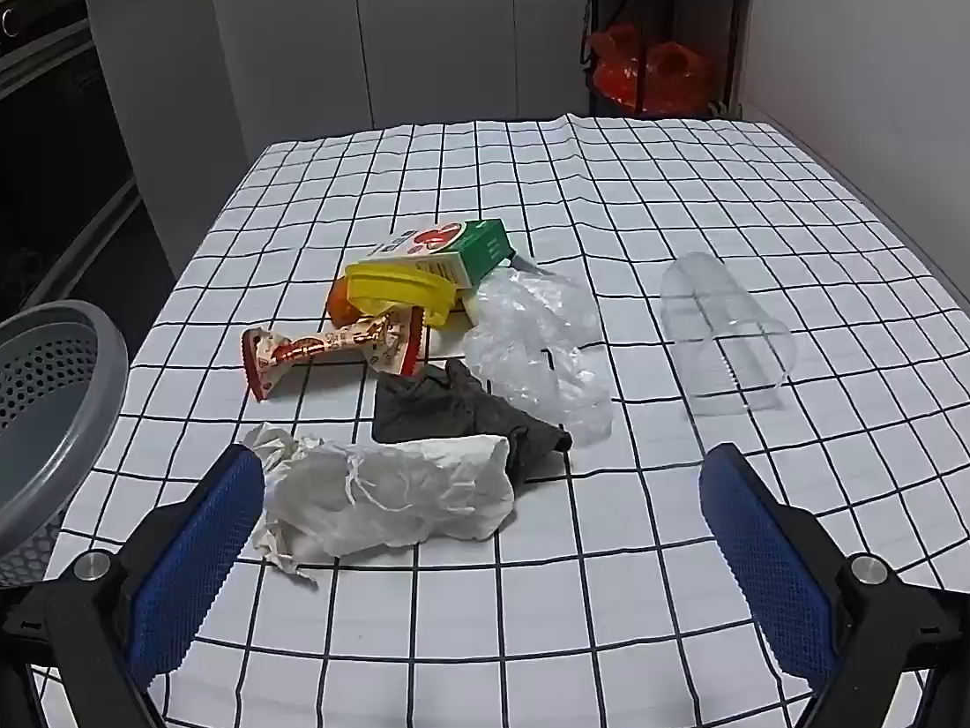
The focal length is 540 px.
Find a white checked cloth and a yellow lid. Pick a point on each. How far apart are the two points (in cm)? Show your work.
White checked cloth: pixel (578, 668), depth: about 19.1 cm
Yellow lid: pixel (373, 286), depth: about 31.9 cm
Gap across the image: about 19.6 cm
Depth gap = 31.9 - 19.1 = 12.8 cm
Straight-line distance = sqrt(gap across the image^2 + depth gap^2) = sqrt(19.6^2 + 12.8^2) = 23.4 cm
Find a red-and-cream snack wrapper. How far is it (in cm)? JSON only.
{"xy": [388, 337], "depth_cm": 32.4}
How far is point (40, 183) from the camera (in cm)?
53.4
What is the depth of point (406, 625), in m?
0.213
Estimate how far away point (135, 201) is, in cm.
78.3
